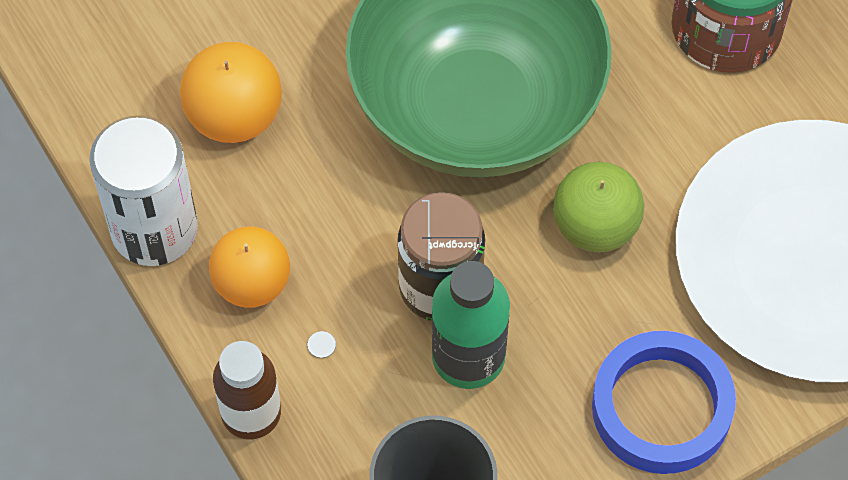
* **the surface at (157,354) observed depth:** 2.6m.
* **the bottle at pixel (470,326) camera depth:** 1.5m.
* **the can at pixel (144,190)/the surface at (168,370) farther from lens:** The surface at (168,370).
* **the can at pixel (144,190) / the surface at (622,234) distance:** 0.4m.
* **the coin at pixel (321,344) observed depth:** 1.6m.
